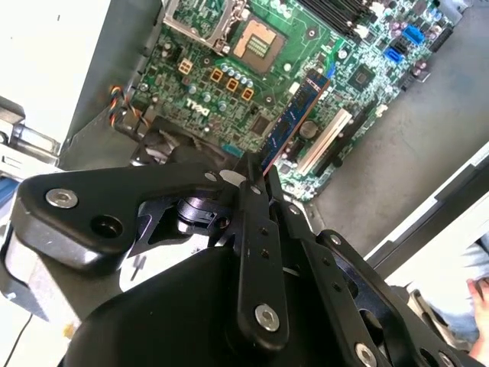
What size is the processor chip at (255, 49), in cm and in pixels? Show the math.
Real size ≈ 4.0 cm
Edge pixels: (246, 64), (270, 28)
Size in the image = √((270 − 246)² + (64 − 28)²) = 43 px
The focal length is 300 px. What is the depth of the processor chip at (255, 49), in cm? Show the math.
Depth = focal length × real size ÷ size in the image = 300 × 4.0 ÷ 43 = 27.9 cm
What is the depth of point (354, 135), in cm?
35.1
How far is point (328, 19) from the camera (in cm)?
28.2
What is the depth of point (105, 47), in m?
0.18
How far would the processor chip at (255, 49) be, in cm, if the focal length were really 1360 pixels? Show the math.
Depth = focal length × real size ÷ size in the image = 1360 × 4.0 ÷ 43 = 126.5 cm
